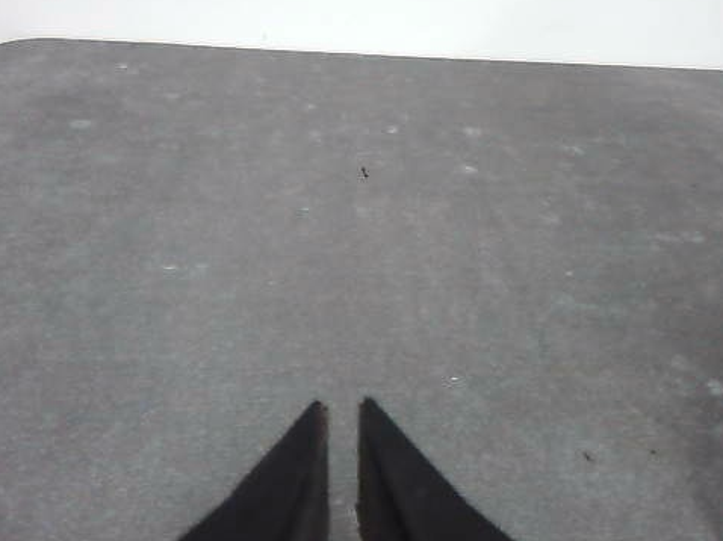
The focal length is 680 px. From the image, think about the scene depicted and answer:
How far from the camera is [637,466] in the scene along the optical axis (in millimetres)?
278

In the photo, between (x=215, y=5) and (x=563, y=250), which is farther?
(x=215, y=5)

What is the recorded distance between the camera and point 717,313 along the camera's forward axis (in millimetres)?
370

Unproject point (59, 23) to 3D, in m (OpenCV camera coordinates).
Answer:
(-0.300, -0.246, 0.674)

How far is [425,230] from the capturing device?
42.0cm

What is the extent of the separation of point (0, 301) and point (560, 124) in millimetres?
449

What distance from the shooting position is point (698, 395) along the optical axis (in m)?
0.315

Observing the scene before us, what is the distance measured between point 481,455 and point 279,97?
0.407 m

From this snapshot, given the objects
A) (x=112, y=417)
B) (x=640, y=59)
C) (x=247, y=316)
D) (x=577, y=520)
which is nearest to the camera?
(x=577, y=520)

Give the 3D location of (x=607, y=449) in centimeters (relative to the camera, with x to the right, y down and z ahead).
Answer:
(9.9, 7.3, 28.3)

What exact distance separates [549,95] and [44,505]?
0.551 metres

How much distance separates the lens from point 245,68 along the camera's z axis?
650 millimetres

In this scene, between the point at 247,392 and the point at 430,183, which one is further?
the point at 430,183

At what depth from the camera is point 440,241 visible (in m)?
0.411

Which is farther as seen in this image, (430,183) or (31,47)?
(31,47)

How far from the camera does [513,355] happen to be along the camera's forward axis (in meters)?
0.328

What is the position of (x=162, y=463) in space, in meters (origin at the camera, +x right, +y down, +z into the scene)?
(-0.075, 0.073, 0.259)

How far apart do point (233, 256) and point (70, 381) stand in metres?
0.118

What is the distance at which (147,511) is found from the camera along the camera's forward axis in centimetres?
24.2

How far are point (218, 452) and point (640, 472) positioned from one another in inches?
6.48

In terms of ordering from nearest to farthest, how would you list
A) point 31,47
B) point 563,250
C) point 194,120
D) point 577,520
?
point 577,520 → point 563,250 → point 194,120 → point 31,47

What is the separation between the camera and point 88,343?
311 millimetres

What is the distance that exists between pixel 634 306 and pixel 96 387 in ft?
0.887
